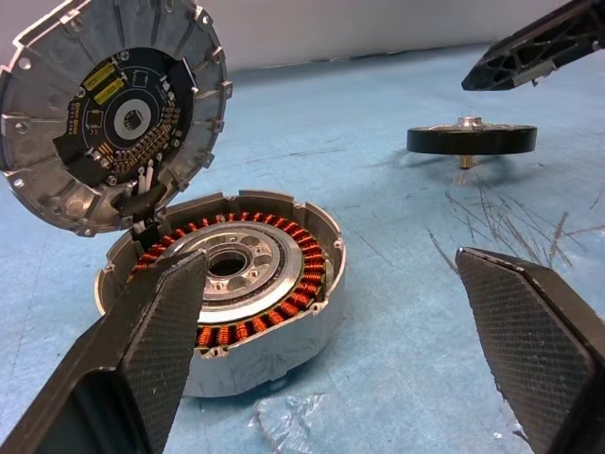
depth to the spot at pixel [36, 35]:
97 mm
the spot at pixel [514, 247] vs the spot at pixel [415, 312] nearer:
the spot at pixel [415, 312]
distant one of the spot at pixel [38, 330], the spot at pixel [31, 252]:
the spot at pixel [31, 252]
the spot at pixel [36, 35] to the spot at pixel [583, 285] dist:
237 mm
the spot at pixel [270, 437] distance from viewpoint:
130 mm
estimated depth of the spot at pixel [583, 285]:
180 mm
